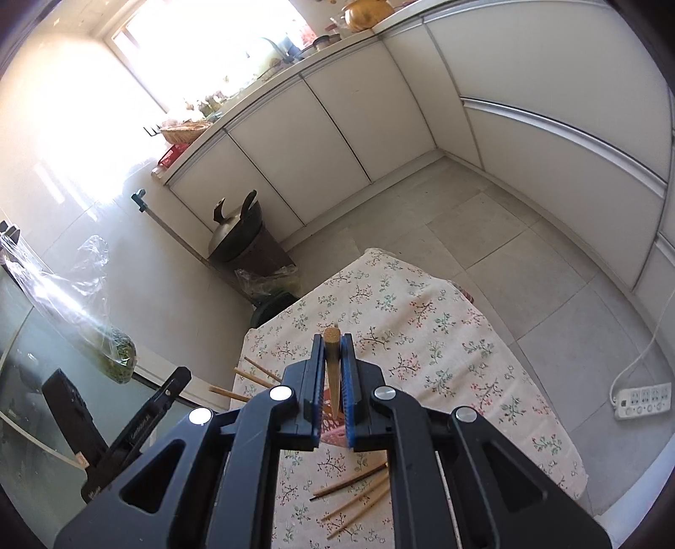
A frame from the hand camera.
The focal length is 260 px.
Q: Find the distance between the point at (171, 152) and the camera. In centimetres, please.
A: About 98.6cm from the camera.
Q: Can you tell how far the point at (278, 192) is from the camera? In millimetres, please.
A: 1166mm.
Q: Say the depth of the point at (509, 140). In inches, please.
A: I'd estimate 22.2in.
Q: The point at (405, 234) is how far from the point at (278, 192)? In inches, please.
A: Around 24.2in, point to point.
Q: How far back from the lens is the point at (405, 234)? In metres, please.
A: About 1.006m.
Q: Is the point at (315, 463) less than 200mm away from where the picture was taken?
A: no
